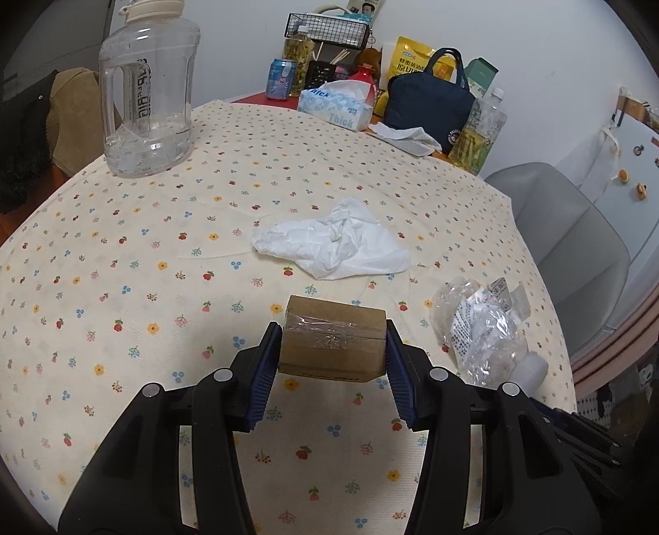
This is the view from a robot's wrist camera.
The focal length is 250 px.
<question>ok so the crumpled white tissue at (333, 243) and the navy bag at (433, 103), which one is further away from the camera in this shot</question>
<answer>the navy bag</answer>
<question>I need to know which of the small taped cardboard box at (332, 346) and the tissue box at (335, 105) is farther from the camera.</question>
<answer>the tissue box</answer>
<question>Need the farther of the flowered tablecloth at (143, 268) and the surface at (446, 257) from the camera.</question>
<answer>the surface at (446, 257)</answer>
<question>What's the camera depth reading for the surface at (172, 128)? No need to be exact.</question>
<answer>about 22 centimetres</answer>
